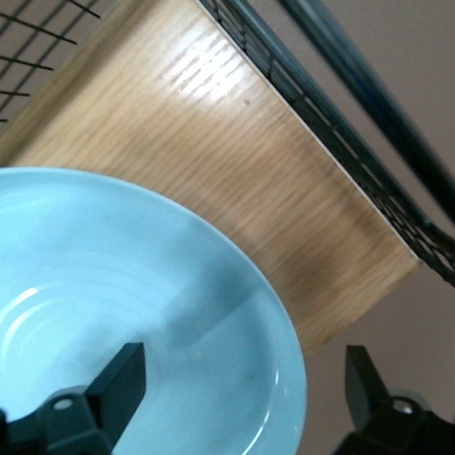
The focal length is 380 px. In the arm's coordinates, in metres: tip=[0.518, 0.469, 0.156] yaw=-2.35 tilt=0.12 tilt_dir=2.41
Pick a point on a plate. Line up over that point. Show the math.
Plate: pixel (79, 265)
Going straight down, the gripper lands at: (248, 358)
Offset right in the picture: about -0.066 m
Offset up in the picture: about 0.044 m
Picture right, in the arm's axes = (cos(yaw), sin(yaw)) = (cos(-2.35), sin(-2.35)) = (-0.703, -0.711)
Picture up, in the arm's axes = (-sin(yaw), cos(yaw)) = (0.711, -0.703)
Move = offset right * picture right + offset up * picture up = -0.066 * (-0.703, -0.711) + 0.044 * (0.711, -0.703) = (0.078, 0.016) m
New position = tip + move = (0.518, 0.469) + (0.078, 0.016) = (0.596, 0.485) m
Distance to move = sqrt(0.078^2 + 0.016^2) = 0.080 m
Lined up already (within 0.02 m)? 0.080 >= 0.02, so no
